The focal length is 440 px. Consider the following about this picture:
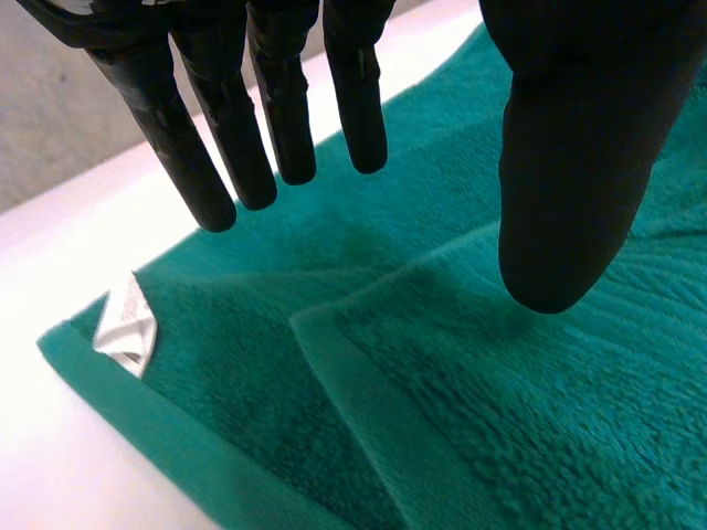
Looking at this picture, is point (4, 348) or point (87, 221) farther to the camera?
point (87, 221)

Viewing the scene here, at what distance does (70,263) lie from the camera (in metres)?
0.37

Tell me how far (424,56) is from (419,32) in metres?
0.10

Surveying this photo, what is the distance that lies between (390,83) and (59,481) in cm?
44.6

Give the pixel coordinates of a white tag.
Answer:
[127,325]

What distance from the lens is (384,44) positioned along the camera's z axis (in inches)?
22.85

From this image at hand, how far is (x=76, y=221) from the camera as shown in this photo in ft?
1.42

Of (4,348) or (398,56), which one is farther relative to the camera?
(398,56)

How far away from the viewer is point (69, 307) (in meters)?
0.32

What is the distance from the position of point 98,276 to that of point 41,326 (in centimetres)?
5.2

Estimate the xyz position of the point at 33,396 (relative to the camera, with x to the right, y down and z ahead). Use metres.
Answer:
(-0.187, 0.075, 0.250)

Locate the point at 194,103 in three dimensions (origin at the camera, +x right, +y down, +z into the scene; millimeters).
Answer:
(-213, -221, 575)

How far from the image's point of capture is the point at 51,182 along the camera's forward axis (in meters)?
0.53

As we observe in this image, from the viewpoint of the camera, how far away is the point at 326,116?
0.45 meters

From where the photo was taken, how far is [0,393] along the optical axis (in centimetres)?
26.0

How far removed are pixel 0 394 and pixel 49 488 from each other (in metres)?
0.09

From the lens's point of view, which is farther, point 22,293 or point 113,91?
point 113,91

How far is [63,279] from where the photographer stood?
13.81 inches
